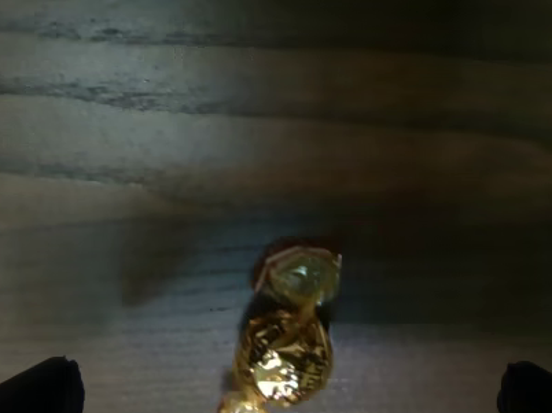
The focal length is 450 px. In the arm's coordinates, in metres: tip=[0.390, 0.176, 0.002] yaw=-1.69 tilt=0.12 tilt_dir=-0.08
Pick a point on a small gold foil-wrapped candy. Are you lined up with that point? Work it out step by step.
Small gold foil-wrapped candy: pixel (286, 350)
Where the gripper would land: (297, 355)
Offset right in the image ≈ -0.003 m
Offset up in the image ≈ 0.002 m
Image right, in the arm's axes = (cos(yaw), sin(yaw)) = (cos(-1.69), sin(-1.69)) = (-0.119, -0.993)
Image up, in the arm's axes = (-sin(yaw), cos(yaw)) = (0.993, -0.119)
Move = offset right × image right + offset up × image up = -0.003 × (-0.119, -0.993) + 0.002 × (0.993, -0.119) = (0.002, 0.003) m
New position = tip + move = (0.390, 0.176) + (0.002, 0.003) = (0.392, 0.179) m
Length of the move = √(0.002² + 0.003²) = 0.004 m
Lined up (within 0.02 m)? 0.004 < 0.02, so yes
